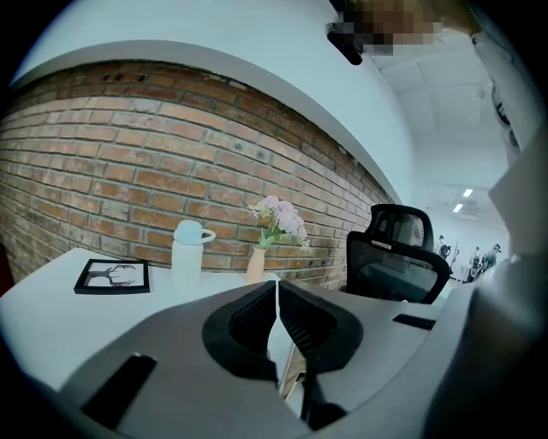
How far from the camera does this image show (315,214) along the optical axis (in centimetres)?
60.3

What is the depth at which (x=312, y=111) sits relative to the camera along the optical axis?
402 mm

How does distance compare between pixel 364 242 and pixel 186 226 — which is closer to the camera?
pixel 186 226

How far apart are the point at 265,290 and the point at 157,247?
0.436 metres

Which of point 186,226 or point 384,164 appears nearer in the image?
point 186,226

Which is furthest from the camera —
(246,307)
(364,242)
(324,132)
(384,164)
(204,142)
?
(384,164)

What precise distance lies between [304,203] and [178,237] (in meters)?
0.481

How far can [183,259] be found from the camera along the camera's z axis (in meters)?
0.280

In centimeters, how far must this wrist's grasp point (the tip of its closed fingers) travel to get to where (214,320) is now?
7.3

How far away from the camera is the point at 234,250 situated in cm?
44.4

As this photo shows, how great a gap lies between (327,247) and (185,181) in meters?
0.719

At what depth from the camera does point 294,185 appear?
1.719 ft

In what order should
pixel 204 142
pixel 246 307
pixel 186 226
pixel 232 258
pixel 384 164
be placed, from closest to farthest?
pixel 246 307, pixel 186 226, pixel 204 142, pixel 232 258, pixel 384 164

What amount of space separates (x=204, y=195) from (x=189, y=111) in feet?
0.938

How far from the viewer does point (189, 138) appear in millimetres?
321

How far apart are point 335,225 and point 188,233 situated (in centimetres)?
68.6

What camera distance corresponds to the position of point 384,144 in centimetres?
60.8

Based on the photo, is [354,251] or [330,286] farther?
[330,286]

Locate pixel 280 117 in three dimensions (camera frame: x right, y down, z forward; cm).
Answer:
(2.3, -40.4, 44.4)

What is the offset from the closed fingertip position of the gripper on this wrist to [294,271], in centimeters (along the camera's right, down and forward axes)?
(9.0, 20.4, 48.7)

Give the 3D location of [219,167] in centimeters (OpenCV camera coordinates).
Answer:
(-17.7, -16.3, 38.2)

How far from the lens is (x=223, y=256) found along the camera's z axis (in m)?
0.428

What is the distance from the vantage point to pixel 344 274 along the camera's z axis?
0.845m

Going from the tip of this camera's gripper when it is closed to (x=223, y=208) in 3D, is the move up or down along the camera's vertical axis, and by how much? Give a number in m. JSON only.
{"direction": "up", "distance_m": 0.085}

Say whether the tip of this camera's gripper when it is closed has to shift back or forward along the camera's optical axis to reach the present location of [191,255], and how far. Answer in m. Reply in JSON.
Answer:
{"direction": "forward", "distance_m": 0.180}

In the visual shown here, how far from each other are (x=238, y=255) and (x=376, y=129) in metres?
0.973

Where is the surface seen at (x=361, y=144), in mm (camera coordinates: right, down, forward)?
(416, -353, 500)
